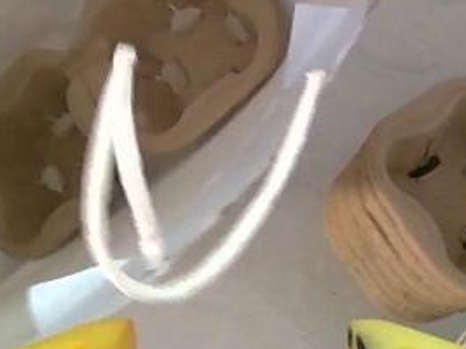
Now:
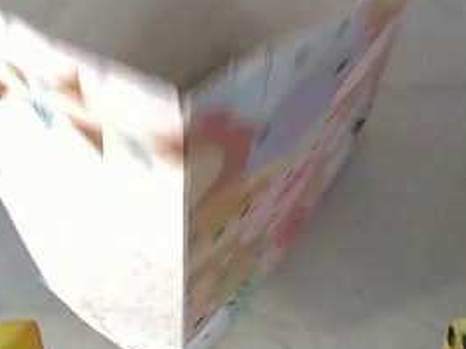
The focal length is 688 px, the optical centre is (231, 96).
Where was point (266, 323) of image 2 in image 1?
out of view
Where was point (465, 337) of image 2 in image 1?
on the gripper
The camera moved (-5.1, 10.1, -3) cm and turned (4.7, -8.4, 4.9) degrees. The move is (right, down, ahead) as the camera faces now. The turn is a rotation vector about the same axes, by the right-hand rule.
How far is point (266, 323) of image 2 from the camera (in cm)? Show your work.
Match in image 1: out of view, so can't triangulate
Estimated depth ≈ 41.5 cm
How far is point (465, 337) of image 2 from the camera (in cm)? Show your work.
Match in image 1: it moves with the camera, so can't triangulate
Estimated depth ≈ 8.3 cm
